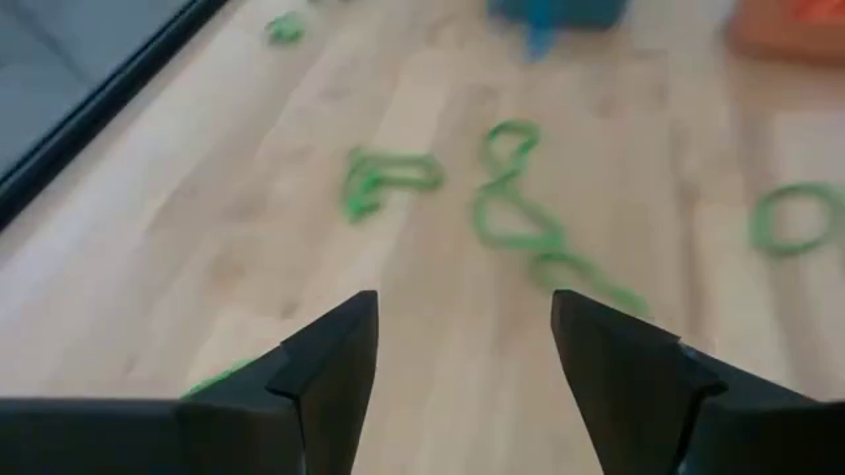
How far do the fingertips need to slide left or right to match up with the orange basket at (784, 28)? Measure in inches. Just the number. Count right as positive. 11.5
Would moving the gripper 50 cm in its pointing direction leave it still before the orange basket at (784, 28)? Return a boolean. false
